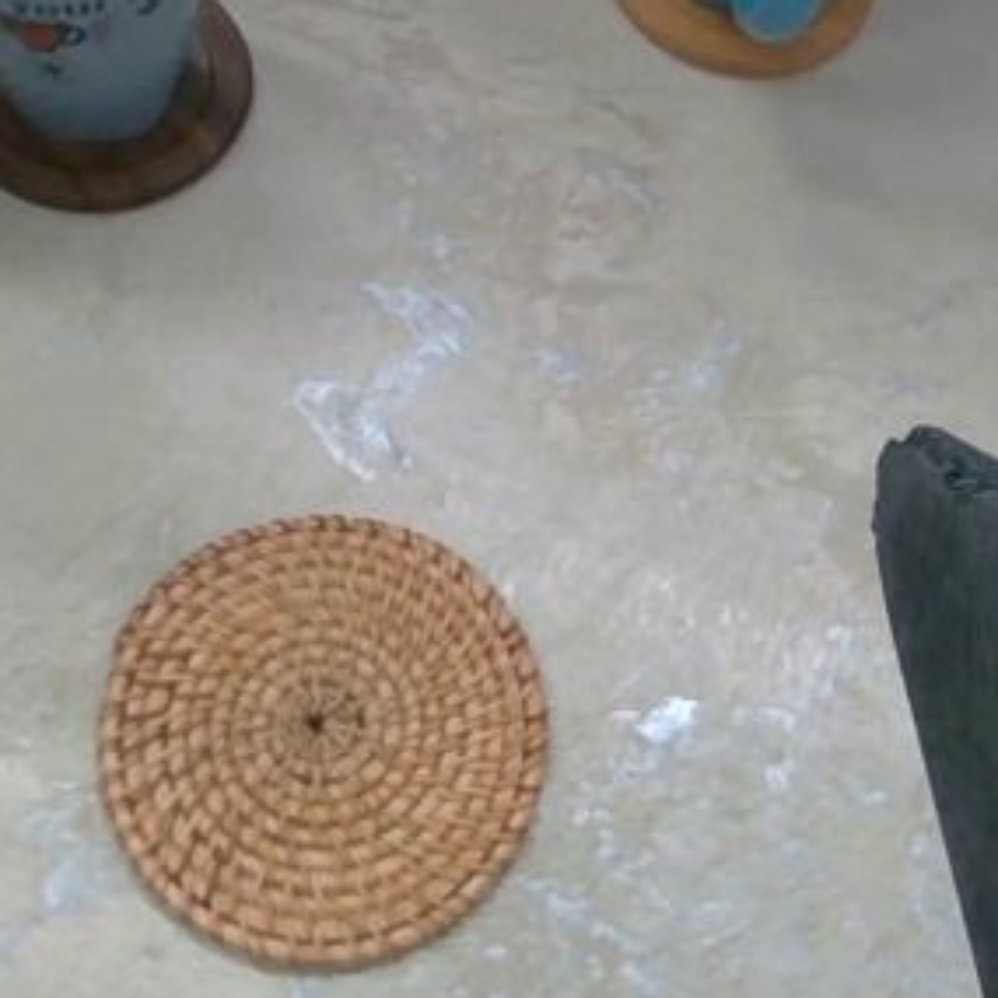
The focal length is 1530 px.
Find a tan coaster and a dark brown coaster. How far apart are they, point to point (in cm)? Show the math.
Tan coaster: pixel (320, 730), depth ≈ 36.3 cm
Dark brown coaster: pixel (71, 173), depth ≈ 42.6 cm
Gap across the image ≈ 15.7 cm
Depth gap = 42.6 - 36.3 = 6.3 cm
Distance = √(gap across the image² + depth gap²) = √(15.7² + 6.3²) = 16.9 cm
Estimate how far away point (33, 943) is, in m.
0.339
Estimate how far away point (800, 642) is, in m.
0.391
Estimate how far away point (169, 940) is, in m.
0.342
